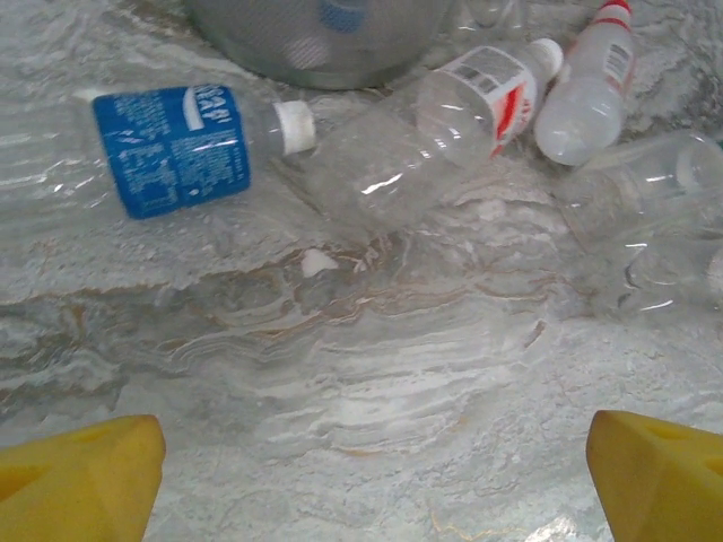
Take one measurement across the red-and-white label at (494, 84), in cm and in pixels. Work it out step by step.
True size ≈ 6.2 cm
Edge pixels: (474, 50), (521, 131)
Size in pixels = √((521 − 474)² + (131 − 50)²) = 94 px
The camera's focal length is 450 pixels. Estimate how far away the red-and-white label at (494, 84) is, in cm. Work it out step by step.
Depth = focal length × true size / size in pixels = 450 × 6.2 / 94 = 29.7 cm
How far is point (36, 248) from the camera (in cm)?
24.4
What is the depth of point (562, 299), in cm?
30.2
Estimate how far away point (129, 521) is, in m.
0.082
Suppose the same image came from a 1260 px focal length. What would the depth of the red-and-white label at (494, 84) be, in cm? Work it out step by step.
Depth = focal length × true size / size in pixels = 1260 × 6.2 / 94 = 83.1 cm
